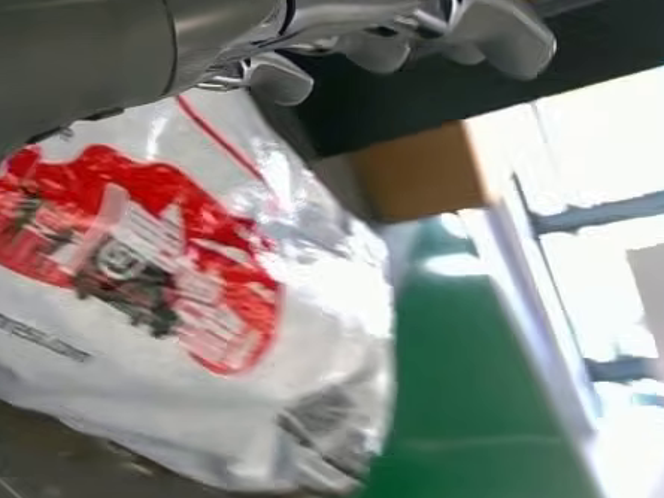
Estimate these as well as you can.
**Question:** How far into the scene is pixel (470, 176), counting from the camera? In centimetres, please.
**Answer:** 51.3 centimetres

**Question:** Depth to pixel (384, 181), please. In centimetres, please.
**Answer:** 53.0 centimetres

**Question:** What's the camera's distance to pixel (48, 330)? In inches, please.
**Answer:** 7.4 inches

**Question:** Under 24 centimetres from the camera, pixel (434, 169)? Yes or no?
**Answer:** no

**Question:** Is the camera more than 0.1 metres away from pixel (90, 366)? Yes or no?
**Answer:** yes

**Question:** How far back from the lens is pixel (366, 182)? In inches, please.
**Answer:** 21.0 inches

